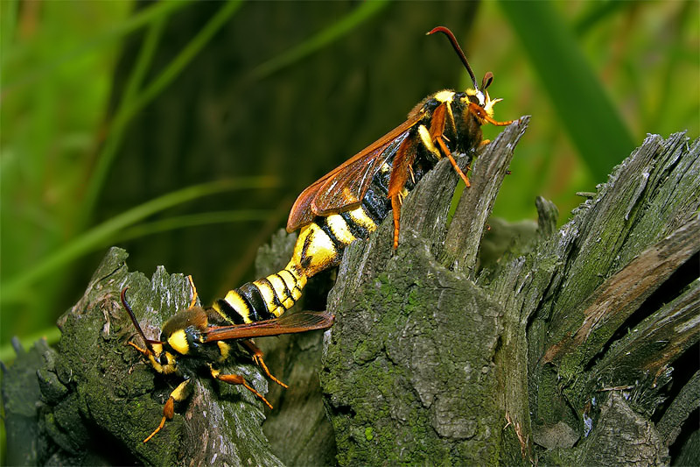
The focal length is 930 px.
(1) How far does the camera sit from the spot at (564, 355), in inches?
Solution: 3 in
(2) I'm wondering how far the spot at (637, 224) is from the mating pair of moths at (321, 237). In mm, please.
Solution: 30 mm
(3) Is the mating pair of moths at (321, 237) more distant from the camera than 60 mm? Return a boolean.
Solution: True
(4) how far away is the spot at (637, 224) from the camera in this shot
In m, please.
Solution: 0.08 m
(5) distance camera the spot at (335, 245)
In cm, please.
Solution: 9 cm
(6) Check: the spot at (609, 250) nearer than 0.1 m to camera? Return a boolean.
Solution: True
